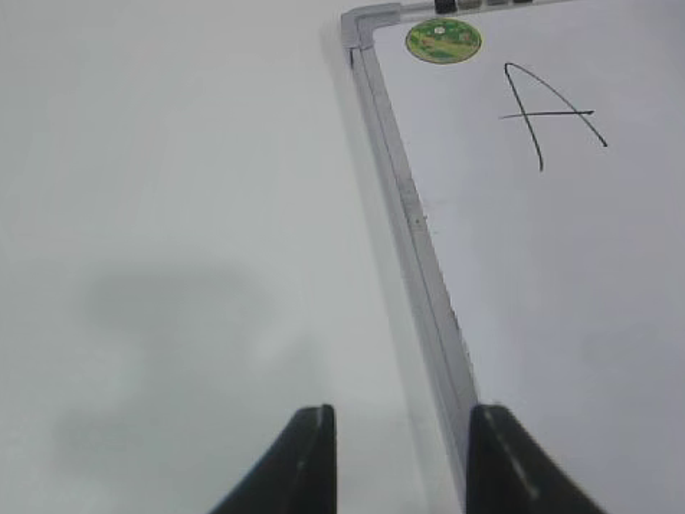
In this image, the board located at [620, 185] sits on the gripper's right.
Moving straight along its axis, the tool tip reaches the level of the board after 0.356 m.
